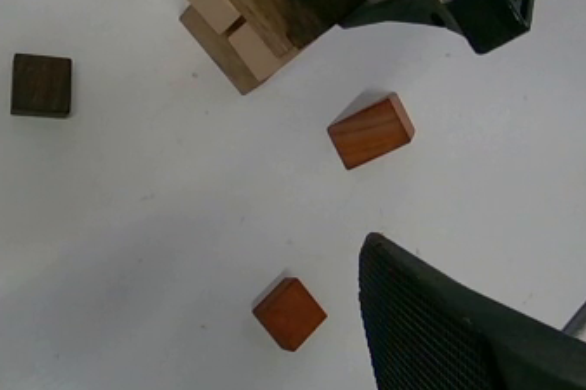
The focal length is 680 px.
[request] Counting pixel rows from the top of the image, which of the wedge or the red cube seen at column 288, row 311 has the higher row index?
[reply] the red cube
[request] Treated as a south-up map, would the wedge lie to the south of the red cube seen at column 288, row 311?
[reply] yes
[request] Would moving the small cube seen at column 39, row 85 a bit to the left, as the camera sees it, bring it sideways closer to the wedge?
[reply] no
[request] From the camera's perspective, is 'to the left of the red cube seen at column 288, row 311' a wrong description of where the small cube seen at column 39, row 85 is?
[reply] no
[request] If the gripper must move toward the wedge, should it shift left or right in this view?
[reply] right
